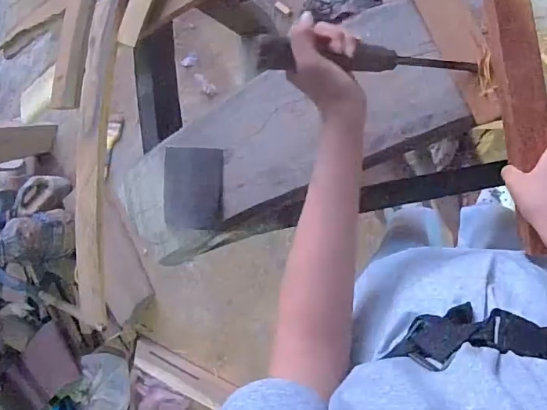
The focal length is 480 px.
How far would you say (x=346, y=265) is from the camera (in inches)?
15.74

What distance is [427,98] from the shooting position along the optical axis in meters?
0.491

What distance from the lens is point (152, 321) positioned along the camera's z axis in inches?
58.92

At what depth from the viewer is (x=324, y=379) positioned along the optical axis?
0.356m

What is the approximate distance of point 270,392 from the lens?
31.1 cm

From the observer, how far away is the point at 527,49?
1.348ft

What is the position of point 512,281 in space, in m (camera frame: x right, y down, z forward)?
(0.206, 0.068, 0.380)

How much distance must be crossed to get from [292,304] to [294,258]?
39 mm

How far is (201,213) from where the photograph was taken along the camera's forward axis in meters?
0.596

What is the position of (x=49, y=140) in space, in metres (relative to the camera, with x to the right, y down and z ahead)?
(-0.836, -0.232, 1.613)

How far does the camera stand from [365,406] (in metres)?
0.277

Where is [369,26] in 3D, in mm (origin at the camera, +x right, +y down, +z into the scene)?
(97, -200, 508)

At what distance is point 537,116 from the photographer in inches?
16.52
